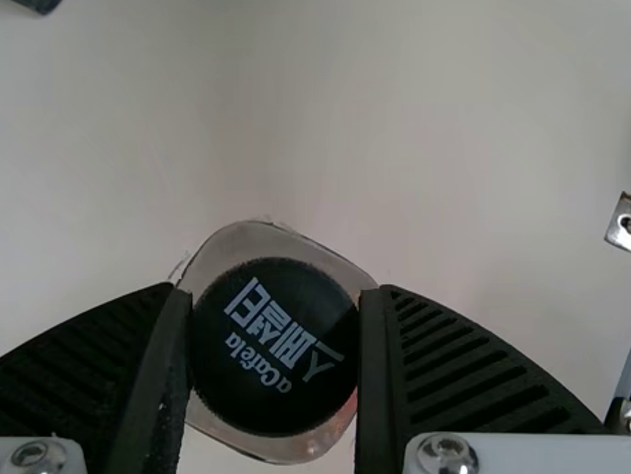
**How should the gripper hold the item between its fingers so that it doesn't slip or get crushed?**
Grip both sides evenly, firmly but gently

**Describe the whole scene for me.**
Two black ribbed gripper fingers reach in from the bottom of the view, on either side of a round black lid with white lettering. Below the lid is a clear, rounded-square container, and a plain pale surface fills most of the background. Parts of a few other dark and metallic things show at the top left corner and along the right edge.

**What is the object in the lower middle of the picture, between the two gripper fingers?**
A bottle seen from above

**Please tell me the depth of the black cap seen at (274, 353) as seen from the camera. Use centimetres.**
11.7 centimeters

